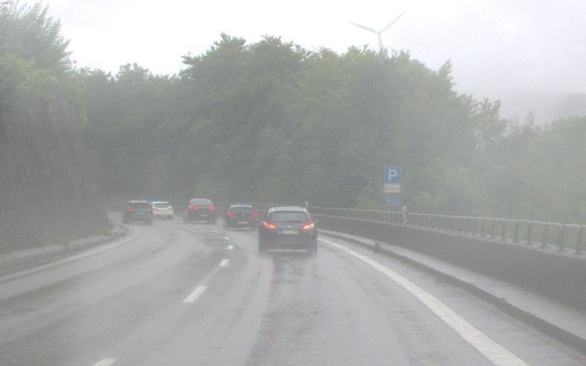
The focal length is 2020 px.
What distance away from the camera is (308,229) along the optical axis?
60944mm

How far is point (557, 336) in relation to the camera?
23.7 m

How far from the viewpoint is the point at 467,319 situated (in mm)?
27232

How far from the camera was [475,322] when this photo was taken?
26542 millimetres

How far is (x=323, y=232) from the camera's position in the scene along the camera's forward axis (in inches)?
2403

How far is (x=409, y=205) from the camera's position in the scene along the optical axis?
242 ft

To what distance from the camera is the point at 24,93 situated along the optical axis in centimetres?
5939

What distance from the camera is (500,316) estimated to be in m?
27.7

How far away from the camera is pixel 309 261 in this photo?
60.8 metres
